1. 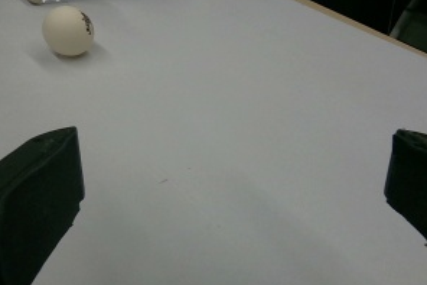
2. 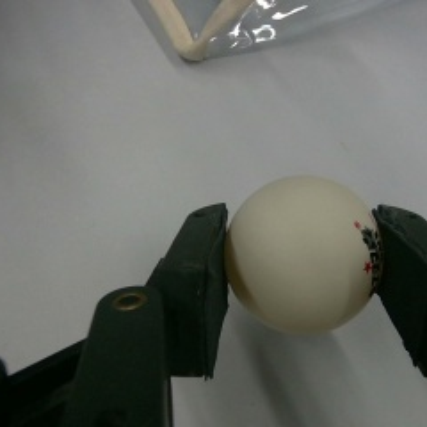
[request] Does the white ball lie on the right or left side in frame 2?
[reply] Right
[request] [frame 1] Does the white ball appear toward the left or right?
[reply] Left
